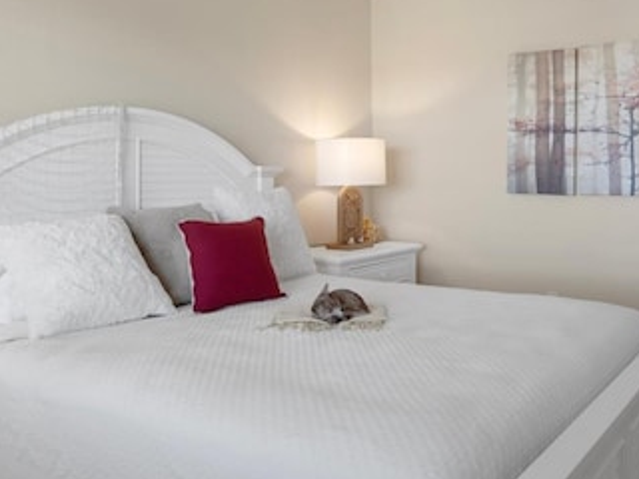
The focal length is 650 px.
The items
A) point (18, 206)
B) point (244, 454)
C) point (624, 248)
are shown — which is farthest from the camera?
point (624, 248)

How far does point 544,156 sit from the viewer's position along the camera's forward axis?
355 cm

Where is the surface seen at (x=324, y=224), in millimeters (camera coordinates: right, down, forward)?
(50, -101, 4115)

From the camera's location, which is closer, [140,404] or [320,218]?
[140,404]

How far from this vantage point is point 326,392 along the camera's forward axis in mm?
1518

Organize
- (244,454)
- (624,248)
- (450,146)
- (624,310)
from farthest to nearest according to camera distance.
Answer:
1. (450,146)
2. (624,248)
3. (624,310)
4. (244,454)

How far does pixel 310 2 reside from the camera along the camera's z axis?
12.7 ft

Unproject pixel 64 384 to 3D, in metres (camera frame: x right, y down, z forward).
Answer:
(-0.62, 0.36, 1.79)

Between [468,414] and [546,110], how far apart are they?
104 inches

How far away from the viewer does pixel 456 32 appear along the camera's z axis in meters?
3.91

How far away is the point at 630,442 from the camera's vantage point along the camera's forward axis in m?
1.62

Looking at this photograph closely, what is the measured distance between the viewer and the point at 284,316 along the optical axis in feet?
7.39

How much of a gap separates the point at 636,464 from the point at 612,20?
2.48 m

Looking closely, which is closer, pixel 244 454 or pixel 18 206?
pixel 244 454

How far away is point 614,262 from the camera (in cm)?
335

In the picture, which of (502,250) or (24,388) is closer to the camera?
(24,388)

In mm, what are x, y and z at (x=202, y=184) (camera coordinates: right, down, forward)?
(-543, -274, 3244)

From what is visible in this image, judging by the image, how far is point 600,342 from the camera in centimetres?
187

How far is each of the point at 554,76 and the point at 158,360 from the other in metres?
2.71

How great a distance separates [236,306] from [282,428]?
120 cm

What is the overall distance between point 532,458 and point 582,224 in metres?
2.44

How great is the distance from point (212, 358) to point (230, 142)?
6.12 feet

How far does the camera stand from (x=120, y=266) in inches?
92.7
